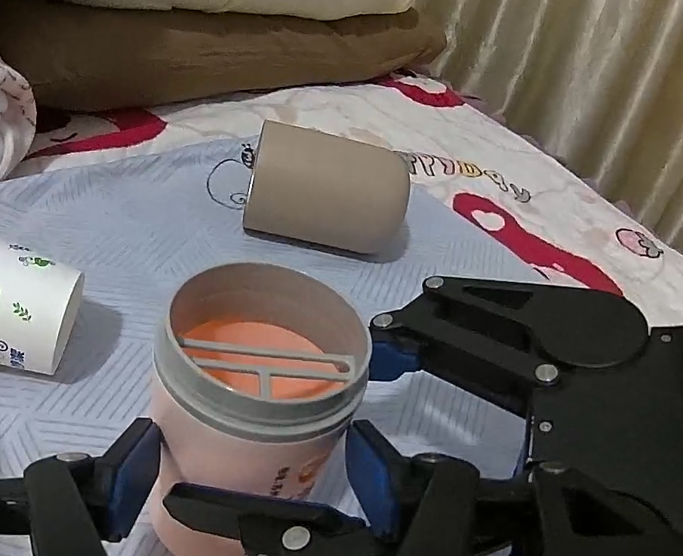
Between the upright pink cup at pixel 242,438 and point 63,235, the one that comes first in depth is the upright pink cup at pixel 242,438.
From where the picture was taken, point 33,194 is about 0.330 meters away.
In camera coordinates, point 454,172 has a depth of 0.631 meters.
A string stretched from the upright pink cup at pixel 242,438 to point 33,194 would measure 0.284 meters.
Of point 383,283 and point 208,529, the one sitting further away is point 383,283.
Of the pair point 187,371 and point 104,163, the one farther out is point 104,163.
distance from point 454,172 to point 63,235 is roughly 0.445 meters
